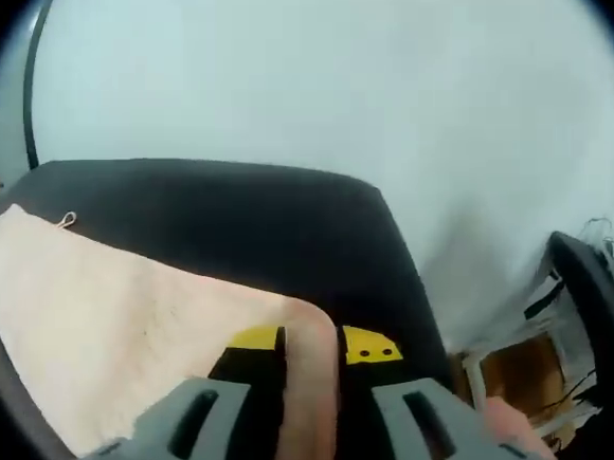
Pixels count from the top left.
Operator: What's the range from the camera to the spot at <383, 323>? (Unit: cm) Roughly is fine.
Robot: 14 cm
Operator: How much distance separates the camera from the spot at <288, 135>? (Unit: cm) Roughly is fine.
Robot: 33 cm
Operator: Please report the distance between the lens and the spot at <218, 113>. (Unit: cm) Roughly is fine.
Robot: 31 cm
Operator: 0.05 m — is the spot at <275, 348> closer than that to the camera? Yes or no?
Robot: no
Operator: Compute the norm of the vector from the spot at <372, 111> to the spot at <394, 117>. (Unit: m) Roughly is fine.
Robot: 0.04 m
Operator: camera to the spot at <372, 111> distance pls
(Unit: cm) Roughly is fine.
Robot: 29 cm
